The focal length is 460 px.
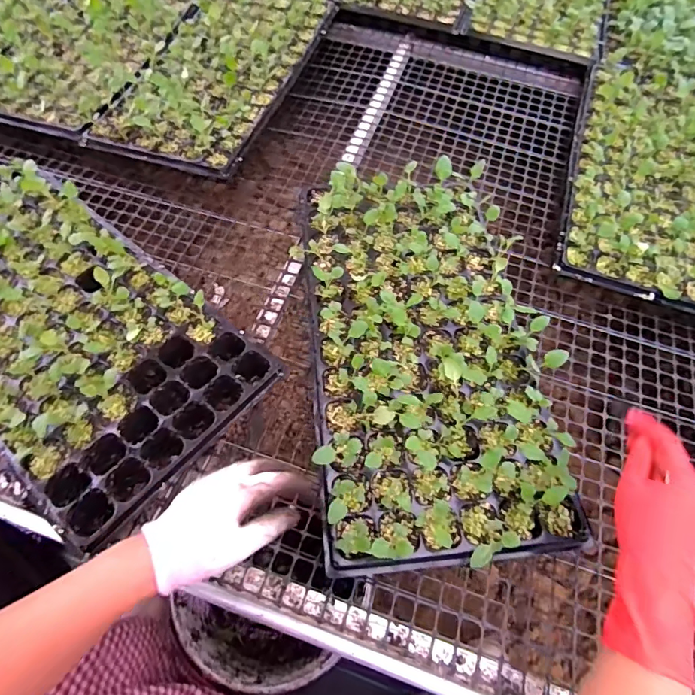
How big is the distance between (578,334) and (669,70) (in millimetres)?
533

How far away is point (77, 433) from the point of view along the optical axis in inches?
19.28

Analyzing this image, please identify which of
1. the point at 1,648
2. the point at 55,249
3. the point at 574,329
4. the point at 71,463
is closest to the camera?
the point at 1,648

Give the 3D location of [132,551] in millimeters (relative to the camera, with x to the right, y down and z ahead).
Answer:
(-166, 157, 350)

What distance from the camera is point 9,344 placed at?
54.5 centimetres

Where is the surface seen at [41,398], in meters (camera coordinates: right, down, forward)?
(-0.345, 0.057, 0.514)

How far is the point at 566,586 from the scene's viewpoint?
80.8cm

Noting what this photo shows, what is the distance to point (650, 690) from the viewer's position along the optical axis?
307mm

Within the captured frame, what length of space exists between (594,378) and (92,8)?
4.165 feet

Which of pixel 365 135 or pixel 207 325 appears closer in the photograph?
pixel 207 325

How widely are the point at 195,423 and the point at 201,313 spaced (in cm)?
13.2

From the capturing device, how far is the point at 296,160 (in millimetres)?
1104

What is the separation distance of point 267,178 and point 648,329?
1.037m

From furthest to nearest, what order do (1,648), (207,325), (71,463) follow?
(207,325) → (71,463) → (1,648)

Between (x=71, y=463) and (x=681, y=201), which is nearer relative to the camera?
(x=71, y=463)

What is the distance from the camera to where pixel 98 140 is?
0.734m

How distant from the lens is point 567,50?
2.860 feet

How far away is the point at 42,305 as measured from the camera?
573 millimetres

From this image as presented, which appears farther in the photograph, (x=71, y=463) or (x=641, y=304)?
(x=641, y=304)

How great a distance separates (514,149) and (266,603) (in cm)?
79.7

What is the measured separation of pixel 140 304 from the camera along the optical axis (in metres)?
0.555

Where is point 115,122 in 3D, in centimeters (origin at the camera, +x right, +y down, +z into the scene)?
(-37.9, -36.8, 74.3)

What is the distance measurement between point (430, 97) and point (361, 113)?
0.141m
